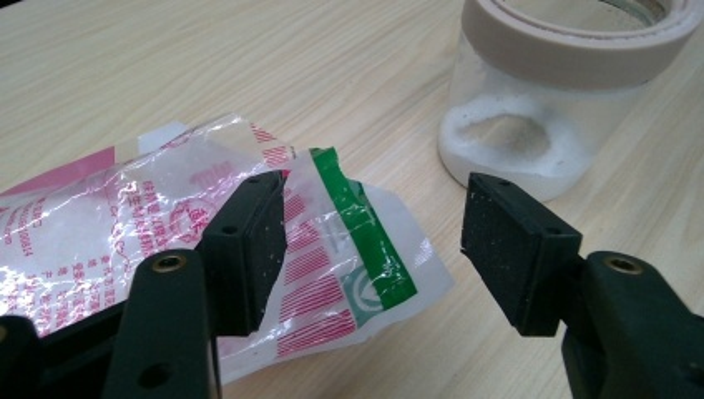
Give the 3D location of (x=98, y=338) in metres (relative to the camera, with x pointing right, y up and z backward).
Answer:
(-0.043, -0.024, -0.061)

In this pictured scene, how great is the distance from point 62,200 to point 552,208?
22.6 cm

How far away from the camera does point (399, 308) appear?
10.7cm

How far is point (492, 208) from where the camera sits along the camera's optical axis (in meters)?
0.092

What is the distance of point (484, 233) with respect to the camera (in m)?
0.097

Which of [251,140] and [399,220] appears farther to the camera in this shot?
[251,140]

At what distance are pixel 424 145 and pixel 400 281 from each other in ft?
0.398

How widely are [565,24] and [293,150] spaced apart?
13.4 centimetres

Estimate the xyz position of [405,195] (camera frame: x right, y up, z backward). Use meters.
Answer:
(0.029, 0.002, -0.195)

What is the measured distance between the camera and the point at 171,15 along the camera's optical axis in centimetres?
31.8

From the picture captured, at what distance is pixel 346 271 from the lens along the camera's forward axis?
122mm

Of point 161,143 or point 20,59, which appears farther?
point 20,59

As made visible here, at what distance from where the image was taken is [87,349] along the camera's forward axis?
60 millimetres

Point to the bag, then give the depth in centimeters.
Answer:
[166,216], 15.0 centimeters

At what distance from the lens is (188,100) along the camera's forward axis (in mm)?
250

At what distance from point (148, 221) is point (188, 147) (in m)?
0.035

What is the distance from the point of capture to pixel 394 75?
0.254 metres

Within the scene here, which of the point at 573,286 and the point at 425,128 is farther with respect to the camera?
the point at 425,128
